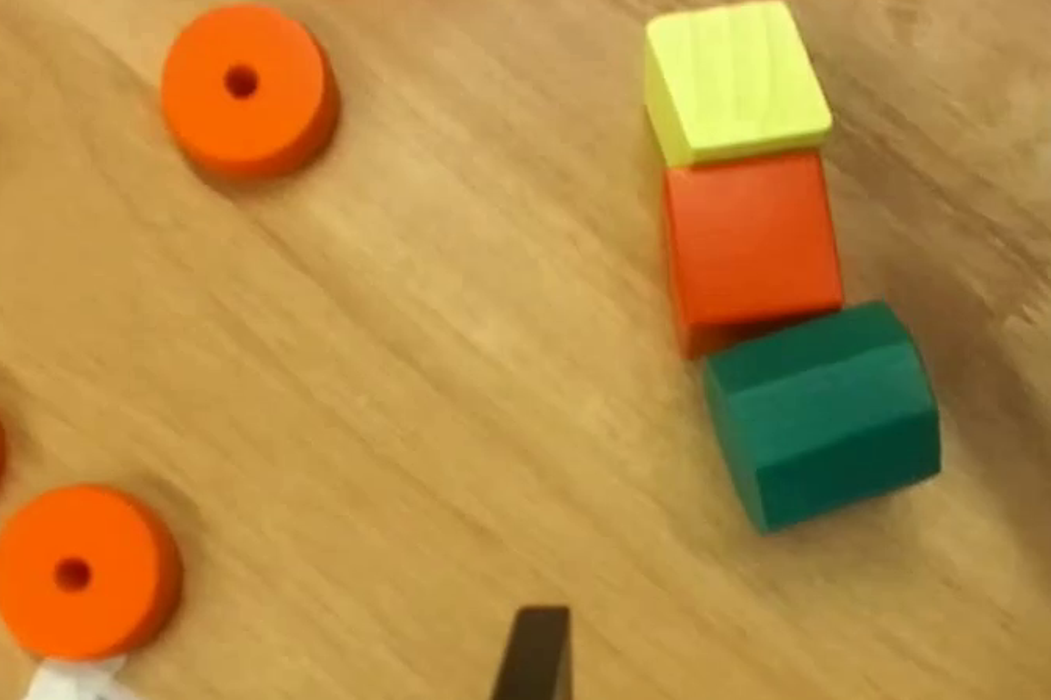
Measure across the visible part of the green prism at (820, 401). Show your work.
True size ≈ 3.7 cm
Edges: (795, 326), (855, 503)
Apparent size = √((855 - 795)² + (503 - 326)²) = 187 px
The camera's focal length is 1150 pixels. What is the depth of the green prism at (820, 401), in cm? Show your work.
Depth = focal length × true size / apparent size = 1150 × 3.7 / 187 = 22.8 cm
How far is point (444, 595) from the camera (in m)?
0.250
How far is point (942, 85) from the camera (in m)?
0.261
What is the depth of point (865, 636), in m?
0.252
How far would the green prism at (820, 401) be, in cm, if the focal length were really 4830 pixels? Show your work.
Depth = focal length × true size / apparent size = 4830 × 3.7 / 187 = 95.6 cm
